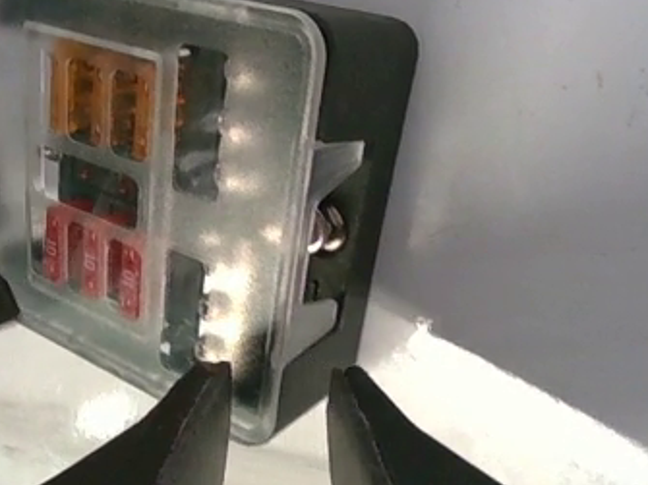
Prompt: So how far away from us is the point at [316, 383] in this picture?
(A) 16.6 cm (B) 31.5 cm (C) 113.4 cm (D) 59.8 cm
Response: A

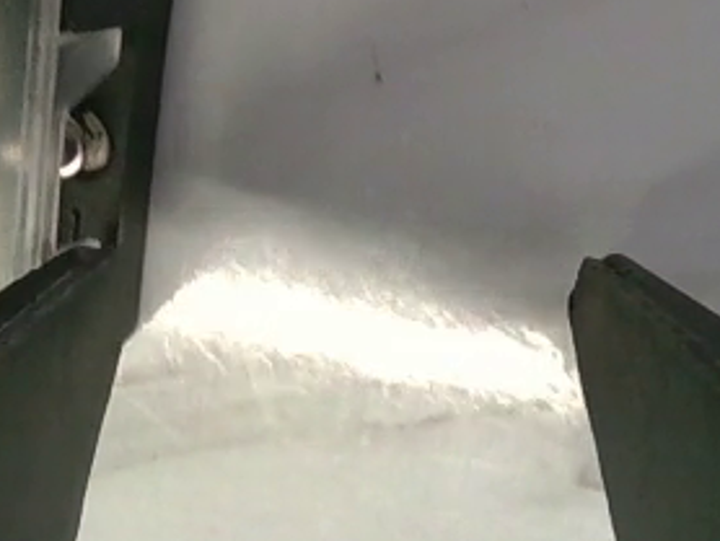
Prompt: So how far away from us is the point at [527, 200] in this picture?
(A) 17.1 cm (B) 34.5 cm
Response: A

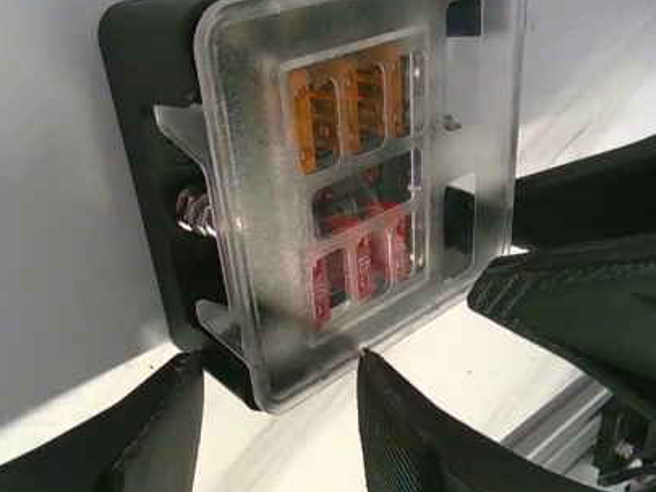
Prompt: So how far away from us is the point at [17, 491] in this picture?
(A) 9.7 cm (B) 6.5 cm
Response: B

